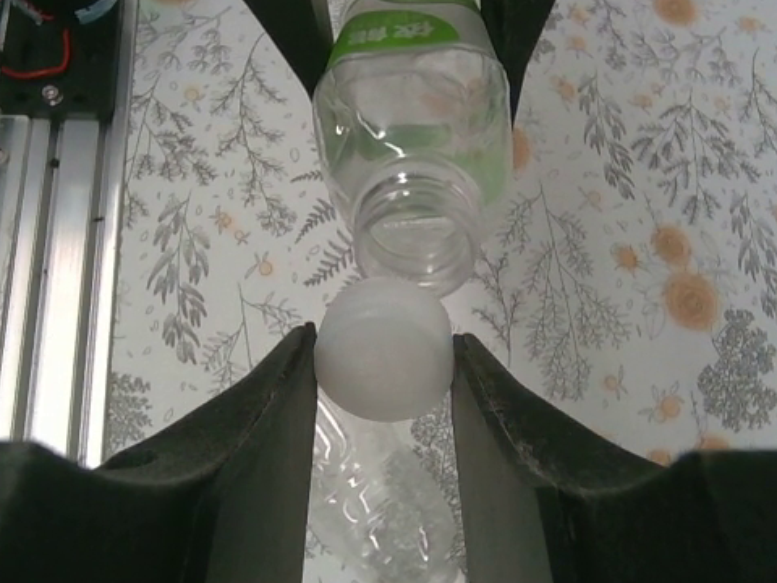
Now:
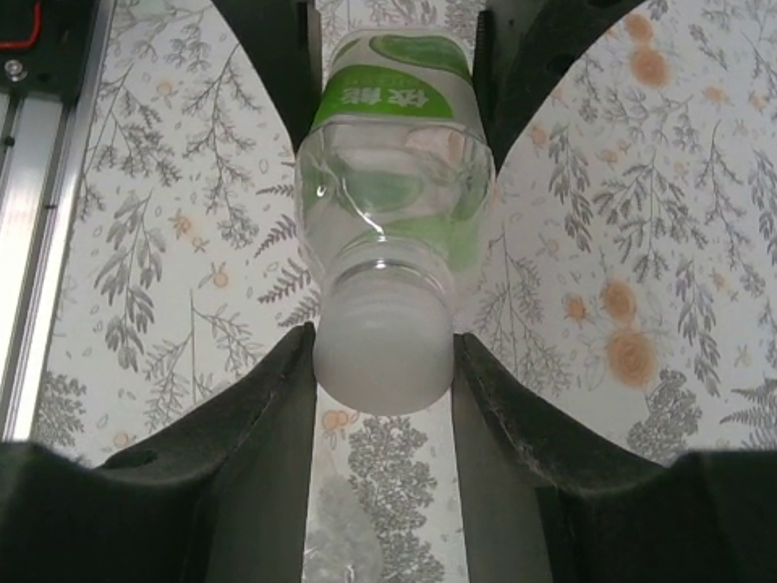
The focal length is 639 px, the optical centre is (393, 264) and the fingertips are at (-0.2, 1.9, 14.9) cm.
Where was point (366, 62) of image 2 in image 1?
[372, 9]
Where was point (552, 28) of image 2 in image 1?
out of view
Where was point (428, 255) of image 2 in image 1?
[449, 167]
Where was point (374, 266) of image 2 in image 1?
[396, 182]
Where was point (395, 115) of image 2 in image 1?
[403, 46]
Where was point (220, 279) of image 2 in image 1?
[265, 267]
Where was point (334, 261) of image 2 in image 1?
[357, 188]
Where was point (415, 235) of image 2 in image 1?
[434, 150]
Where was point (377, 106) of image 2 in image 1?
[384, 41]
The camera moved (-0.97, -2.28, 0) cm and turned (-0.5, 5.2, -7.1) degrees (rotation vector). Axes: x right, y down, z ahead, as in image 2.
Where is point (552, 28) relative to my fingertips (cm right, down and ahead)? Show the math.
Match in image 1: out of view, so can't triangulate
Depth: about 15.8 cm
Right of the camera = (x - centre x) * depth / focal length = (552 - 393) * 15.8 / 639 = 3.9 cm
Down from the camera = (y - centre y) * depth / focal length = (28 - 264) * 15.8 / 639 = -5.8 cm
Offset = (right, down, depth) - fingertips = (3.9, -5.8, 15.8) - (-0.2, 1.9, 14.9) = (4.1, -7.7, 0.9) cm
Between the fingers? no
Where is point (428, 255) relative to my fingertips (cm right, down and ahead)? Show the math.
Match in image 1: (449, 167)
Lens distortion: small
With the camera's turn undone = (449, 167) rotated by (0.5, -5.2, 7.1) degrees = (403, 166)
Parallax in y = 166 - 255 = -89 px
Pixels from centre = 166 - 264 = -98 px
Depth = (focal length * move down - pixels from centre * move ahead) / parallax = (639 * (-2.28) - (-98) * 0) / (-89) = (-1456.92 - 0) / (-89) = -1456.92 / (-89) = 16.4 cm
Right of the camera = (x - centre x) * depth / focal length = (428 - 393) * 16.4 / 639 = 0.9 cm
Down from the camera = (y - centre y) * depth / focal length = (255 - 264) * 16.4 / 639 = -0.2 cm
Offset = (right, down, depth) - fingertips = (0.9, -0.2, 16.4) - (-0.2, 1.9, 14.9) = (1.1, -2.1, 1.5) cm
Between the fingers? no
